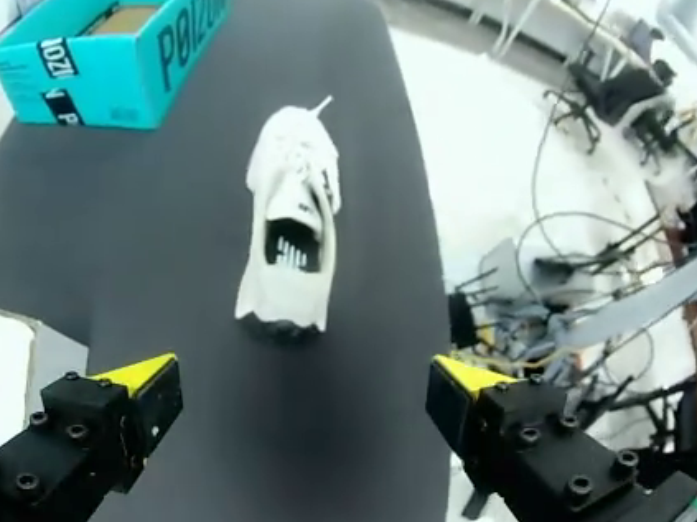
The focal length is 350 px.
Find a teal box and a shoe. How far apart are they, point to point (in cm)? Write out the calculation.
Teal box: at (63, 73), depth: about 34.4 cm
Shoe: at (294, 165), depth: about 35.3 cm
Offset in the image plane: about 34.5 cm
Depth offset = 35.3 - 34.4 = 0.9 cm
Distance = sqrt(offset in the image plane^2 + depth offset^2) = sqrt(34.5^2 + 0.9^2) = 34.5 cm
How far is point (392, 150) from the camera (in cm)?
50.4
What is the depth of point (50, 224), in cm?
35.6
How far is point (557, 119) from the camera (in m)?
2.102
